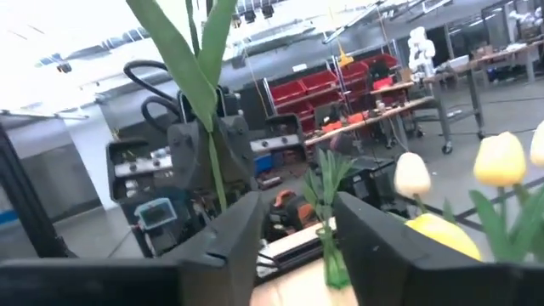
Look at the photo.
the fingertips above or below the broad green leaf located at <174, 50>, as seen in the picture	Below.
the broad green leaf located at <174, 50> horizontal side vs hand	Left.
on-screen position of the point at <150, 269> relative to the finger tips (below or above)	Below.
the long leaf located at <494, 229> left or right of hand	Right.
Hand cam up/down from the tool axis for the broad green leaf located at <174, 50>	Up.
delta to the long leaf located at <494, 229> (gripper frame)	182 mm to the right, 89 mm down, 105 mm forward.
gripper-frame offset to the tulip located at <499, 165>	181 mm to the right, 34 mm down, 118 mm forward.
